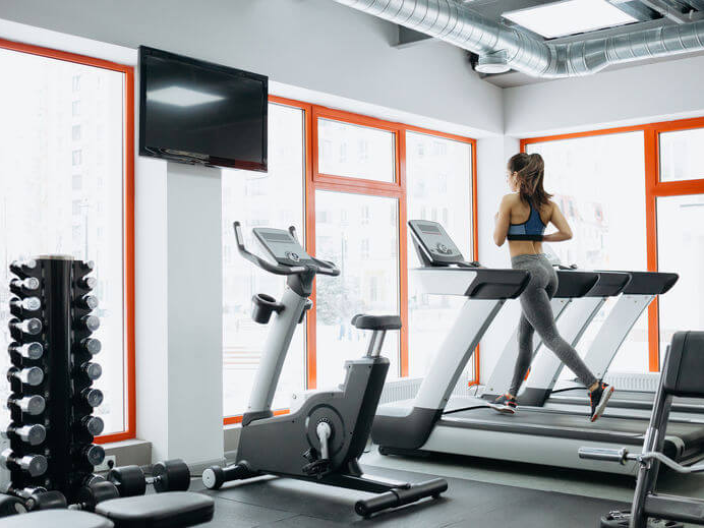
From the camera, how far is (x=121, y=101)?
5.24 m

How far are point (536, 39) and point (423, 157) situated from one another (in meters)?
1.82

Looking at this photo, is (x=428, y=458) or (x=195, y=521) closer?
(x=195, y=521)

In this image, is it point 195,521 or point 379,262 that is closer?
point 195,521

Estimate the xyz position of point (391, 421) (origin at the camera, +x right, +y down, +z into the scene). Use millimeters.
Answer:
(264, 1065, 5447)

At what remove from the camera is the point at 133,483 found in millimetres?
4047

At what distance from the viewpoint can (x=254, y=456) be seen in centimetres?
457

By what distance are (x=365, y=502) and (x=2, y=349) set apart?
2.28 m

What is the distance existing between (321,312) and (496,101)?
10.3ft

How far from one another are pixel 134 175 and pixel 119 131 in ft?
0.98

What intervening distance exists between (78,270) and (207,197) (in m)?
1.28

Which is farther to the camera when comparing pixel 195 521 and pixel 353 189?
pixel 353 189

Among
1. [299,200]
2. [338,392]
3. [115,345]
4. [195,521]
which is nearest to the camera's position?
[195,521]

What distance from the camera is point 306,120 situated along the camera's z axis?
645cm

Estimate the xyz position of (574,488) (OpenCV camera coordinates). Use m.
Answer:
(1.25, 1.27, 4.56)

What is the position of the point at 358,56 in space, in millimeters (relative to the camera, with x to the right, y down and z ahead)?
(53, -1664, 6465)

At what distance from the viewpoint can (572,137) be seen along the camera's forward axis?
320 inches

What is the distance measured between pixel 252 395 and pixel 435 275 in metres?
1.38

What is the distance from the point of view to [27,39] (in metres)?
4.64

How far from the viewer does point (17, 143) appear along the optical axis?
4717mm

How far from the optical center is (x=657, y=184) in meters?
7.53

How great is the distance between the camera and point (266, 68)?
5637mm

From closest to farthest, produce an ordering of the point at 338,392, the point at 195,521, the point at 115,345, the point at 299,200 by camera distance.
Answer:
the point at 195,521 < the point at 338,392 < the point at 115,345 < the point at 299,200
